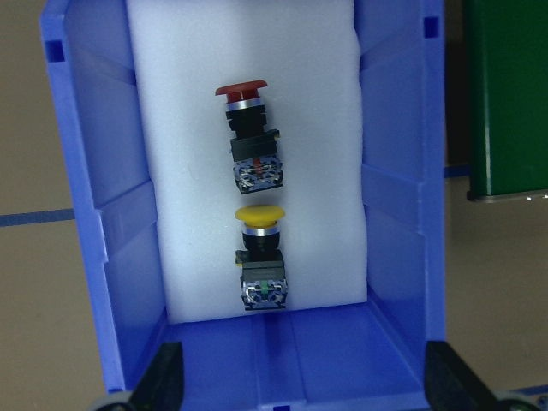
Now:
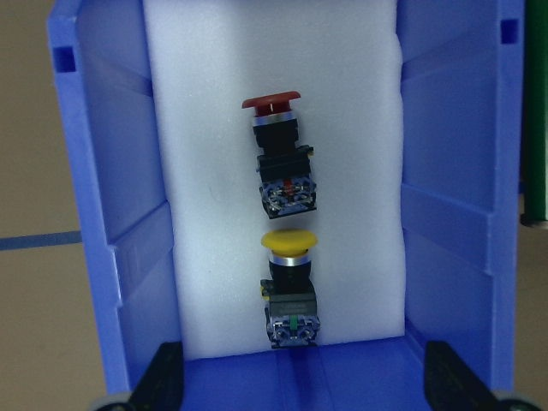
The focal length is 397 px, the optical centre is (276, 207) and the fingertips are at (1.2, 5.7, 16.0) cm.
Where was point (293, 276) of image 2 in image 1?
[263, 246]
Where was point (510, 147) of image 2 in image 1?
[436, 126]
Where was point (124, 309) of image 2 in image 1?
[110, 264]
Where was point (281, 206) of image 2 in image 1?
[251, 183]
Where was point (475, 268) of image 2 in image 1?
[413, 231]
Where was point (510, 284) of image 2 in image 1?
[440, 244]
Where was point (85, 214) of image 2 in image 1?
[74, 183]
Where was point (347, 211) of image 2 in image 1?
[313, 188]
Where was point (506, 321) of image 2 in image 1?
[437, 276]
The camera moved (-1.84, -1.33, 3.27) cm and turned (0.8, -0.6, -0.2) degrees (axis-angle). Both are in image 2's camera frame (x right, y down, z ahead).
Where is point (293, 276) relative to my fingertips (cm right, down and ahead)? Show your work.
Match in image 1: (263, 246)
Lens distortion: small
Corrected for the turn = (263, 246) rotated by (-0.8, 0.6, 0.2) degrees = (267, 252)
Shift in x = 267 - 293 = -26 px
Pixels from centre = 267 - 276 = -9 px
Depth = (focal length × move right - pixels from centre × move ahead) / shift = (397 × (-1.84) - (-9) × 3.27) / (-26) = (-730.48 - (-29.43)) / (-26) = -701.05 / (-26) = 27.0 cm
Right of the camera = (x - centre x) × depth / focal length = (293 - 276) × 27.0 / 397 = 1.2 cm
Down from the camera = (y - centre y) × depth / focal length = (276 - 207) × 27.0 / 397 = 4.7 cm
Offset = (right, down, depth) - fingertips = (1.2, 4.7, 27.0) - (1.2, 5.7, 16.0) = (0.0, -1.0, 11.0) cm
Between the fingers? no
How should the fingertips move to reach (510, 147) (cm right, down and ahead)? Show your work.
Match in image 1: (436, 126)
Lens distortion: small
Corrected for the turn = (436, 126) rotated by (-0.8, 0.6, 0.2) degrees = (441, 132)
Shift in x = 441 - 510 = -69 px
Pixels from centre = 441 - 276 = 165 px
Depth = (focal length × move right - pixels from centre × move ahead) / shift = (397 × (-1.84) - 165 × 3.27) / (-69) = (-730.48 - 539.55) / (-69) = -1270.03 / (-69) = 18.4 cm
Right of the camera = (x - centre x) × depth / focal length = (510 - 276) × 18.4 / 397 = 10.8 cm
Down from the camera = (y - centre y) × depth / focal length = (147 - 207) × 18.4 / 397 = -2.8 cm
Offset = (right, down, depth) - fingertips = (10.8, -2.8, 18.4) - (1.2, 5.7, 16.0) = (9.6, -8.5, 2.4) cm
Between the fingers? no
